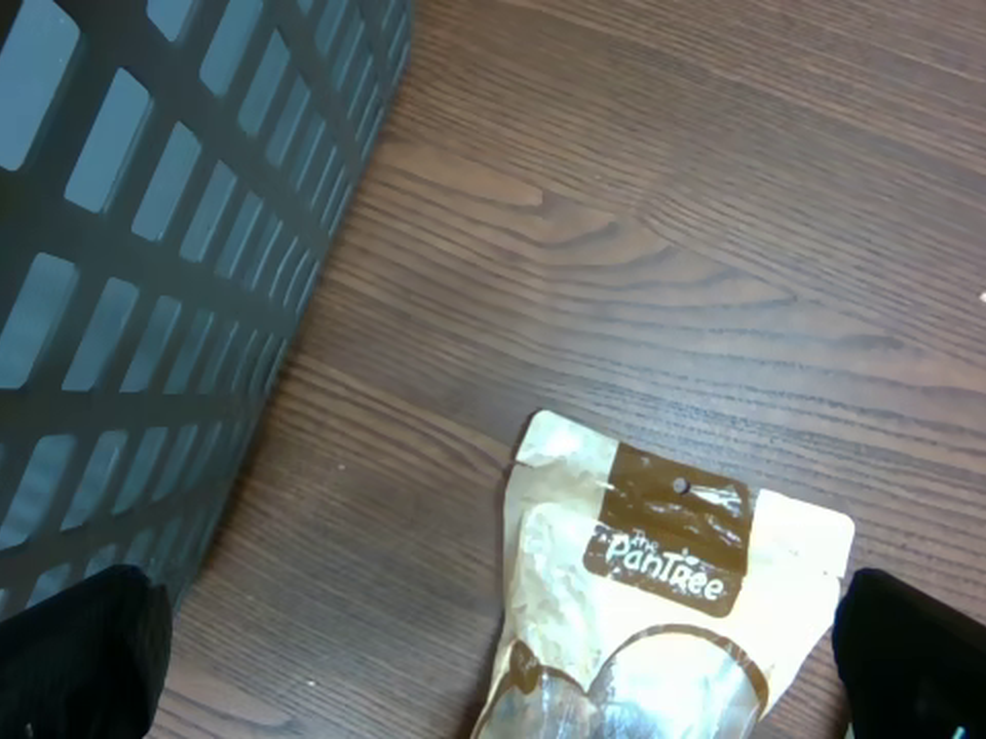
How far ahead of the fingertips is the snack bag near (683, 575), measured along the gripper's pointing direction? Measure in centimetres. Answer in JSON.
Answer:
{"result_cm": 15.8}
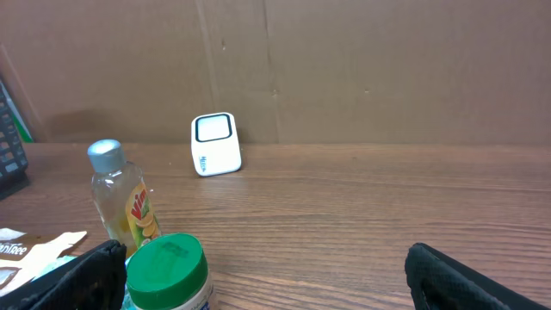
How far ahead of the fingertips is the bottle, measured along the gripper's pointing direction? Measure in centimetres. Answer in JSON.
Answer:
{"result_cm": 16.8}
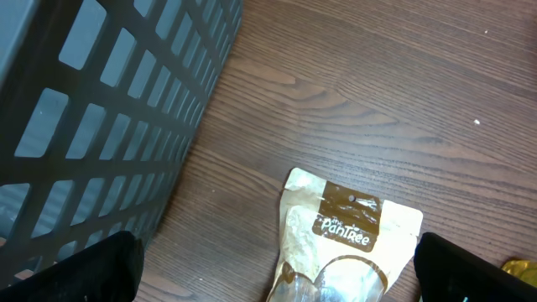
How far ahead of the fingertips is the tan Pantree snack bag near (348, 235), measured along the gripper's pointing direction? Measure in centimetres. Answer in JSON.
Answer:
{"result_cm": 15.7}
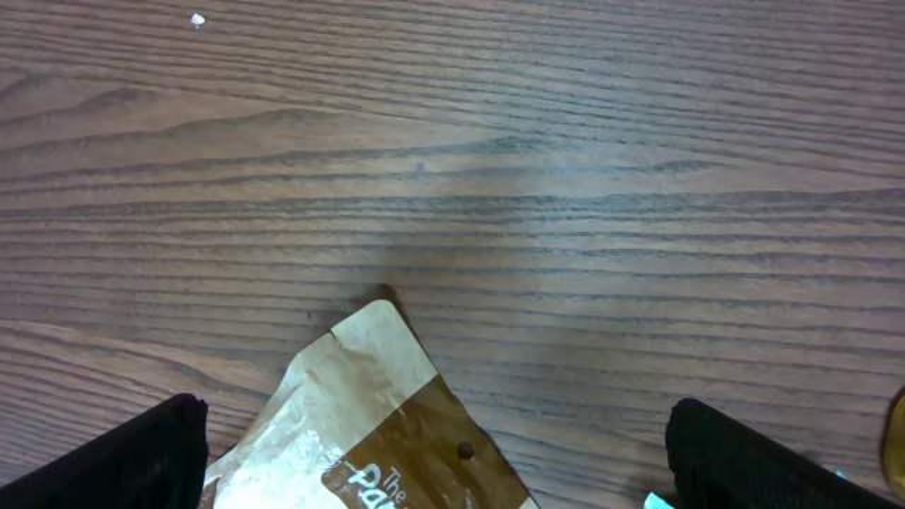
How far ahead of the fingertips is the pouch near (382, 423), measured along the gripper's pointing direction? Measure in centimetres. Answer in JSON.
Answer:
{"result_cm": 7.1}
